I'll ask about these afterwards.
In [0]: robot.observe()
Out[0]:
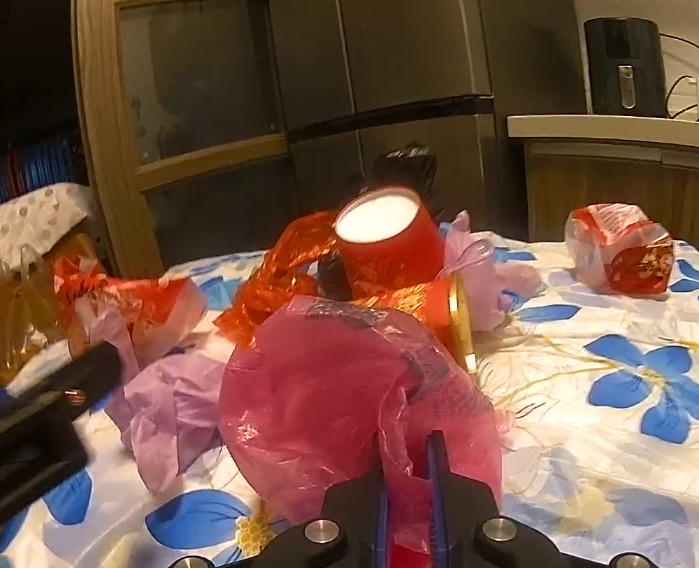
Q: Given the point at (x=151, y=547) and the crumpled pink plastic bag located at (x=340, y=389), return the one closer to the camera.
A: the crumpled pink plastic bag located at (x=340, y=389)
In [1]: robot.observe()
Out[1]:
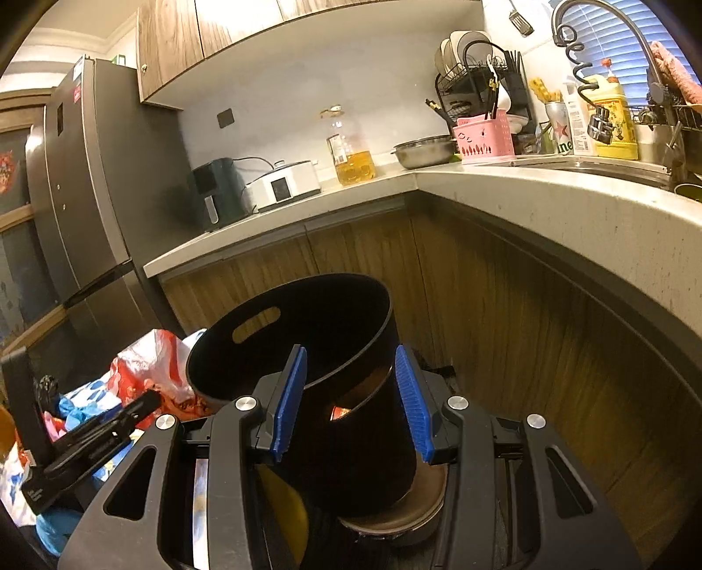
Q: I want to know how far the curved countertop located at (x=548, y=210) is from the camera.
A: 16.3 cm
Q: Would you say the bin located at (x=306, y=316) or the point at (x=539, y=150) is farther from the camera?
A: the point at (x=539, y=150)
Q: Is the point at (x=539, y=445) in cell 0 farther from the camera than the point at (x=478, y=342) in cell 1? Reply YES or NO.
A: NO
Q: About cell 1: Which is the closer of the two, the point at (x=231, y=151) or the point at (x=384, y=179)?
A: the point at (x=384, y=179)
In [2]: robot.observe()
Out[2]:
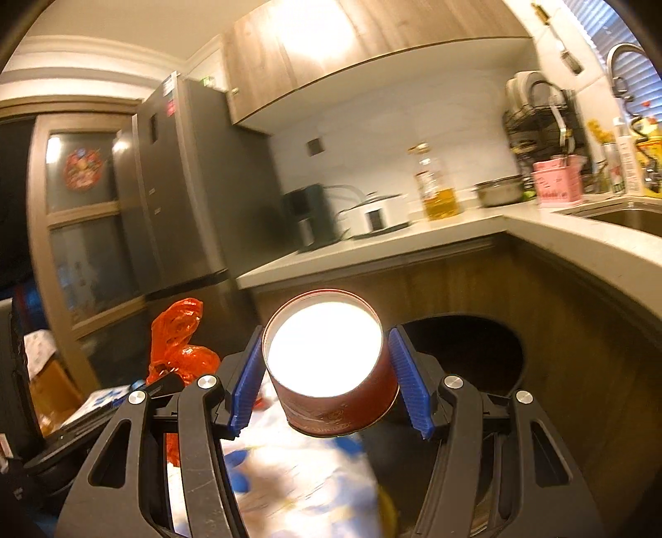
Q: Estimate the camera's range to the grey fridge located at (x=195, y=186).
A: 84.5 cm
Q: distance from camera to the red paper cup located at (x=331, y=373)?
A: 9.6 cm
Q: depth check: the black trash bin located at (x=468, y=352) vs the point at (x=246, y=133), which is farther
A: the point at (x=246, y=133)
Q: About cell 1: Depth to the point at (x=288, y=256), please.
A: 78.8 cm
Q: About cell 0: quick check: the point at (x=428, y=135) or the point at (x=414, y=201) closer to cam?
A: the point at (x=414, y=201)
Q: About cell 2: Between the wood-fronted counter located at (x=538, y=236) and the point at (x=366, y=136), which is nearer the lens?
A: the wood-fronted counter located at (x=538, y=236)
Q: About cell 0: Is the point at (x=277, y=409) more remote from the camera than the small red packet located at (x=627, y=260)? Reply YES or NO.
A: NO
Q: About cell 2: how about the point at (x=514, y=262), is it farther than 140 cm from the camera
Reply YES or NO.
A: NO
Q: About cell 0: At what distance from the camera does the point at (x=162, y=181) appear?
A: 115.1 cm
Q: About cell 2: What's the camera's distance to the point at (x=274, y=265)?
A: 103.9 cm
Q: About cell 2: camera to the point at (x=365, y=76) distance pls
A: 92.3 cm
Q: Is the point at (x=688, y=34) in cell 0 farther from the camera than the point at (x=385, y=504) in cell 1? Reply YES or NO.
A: YES
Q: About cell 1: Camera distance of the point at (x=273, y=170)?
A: 92.0 cm
